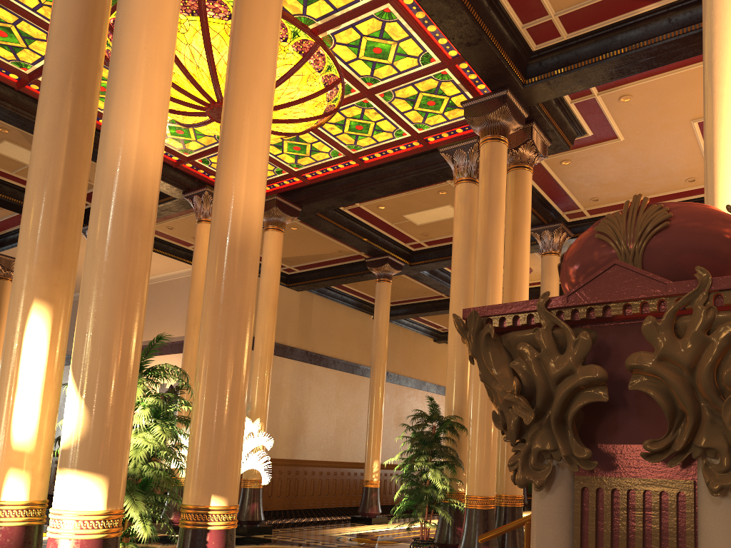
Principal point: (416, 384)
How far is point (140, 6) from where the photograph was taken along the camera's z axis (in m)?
3.65

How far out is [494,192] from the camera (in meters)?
7.72

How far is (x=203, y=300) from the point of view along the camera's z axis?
4.20 metres

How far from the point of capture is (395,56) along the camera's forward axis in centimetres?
757

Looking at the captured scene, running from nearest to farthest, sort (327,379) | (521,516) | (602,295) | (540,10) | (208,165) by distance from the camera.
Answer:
(602,295)
(540,10)
(521,516)
(208,165)
(327,379)

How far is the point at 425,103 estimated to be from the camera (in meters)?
8.52

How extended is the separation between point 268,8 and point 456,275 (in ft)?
15.7

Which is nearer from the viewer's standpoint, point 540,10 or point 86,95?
point 86,95

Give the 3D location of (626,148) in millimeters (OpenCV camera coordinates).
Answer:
(3202, -3629, 9521)

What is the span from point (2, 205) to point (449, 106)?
913 centimetres

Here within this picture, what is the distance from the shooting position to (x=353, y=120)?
29.6 feet

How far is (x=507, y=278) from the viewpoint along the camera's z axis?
27.4ft

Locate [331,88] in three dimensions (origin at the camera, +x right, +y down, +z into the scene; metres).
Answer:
(-1.11, -3.77, 7.91)

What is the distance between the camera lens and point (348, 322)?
61.8ft

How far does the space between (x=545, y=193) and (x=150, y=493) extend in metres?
9.00

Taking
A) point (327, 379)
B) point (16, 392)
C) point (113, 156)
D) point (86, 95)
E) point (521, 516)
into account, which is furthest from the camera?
point (327, 379)

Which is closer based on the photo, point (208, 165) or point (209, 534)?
point (209, 534)

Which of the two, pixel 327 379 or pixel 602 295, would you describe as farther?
pixel 327 379

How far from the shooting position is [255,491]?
1051 cm

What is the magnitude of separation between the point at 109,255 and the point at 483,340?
10.5 ft

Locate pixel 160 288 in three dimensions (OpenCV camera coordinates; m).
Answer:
(-7.14, -2.69, 17.39)

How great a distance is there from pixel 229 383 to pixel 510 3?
5.32 metres

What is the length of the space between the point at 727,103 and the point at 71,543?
145 inches
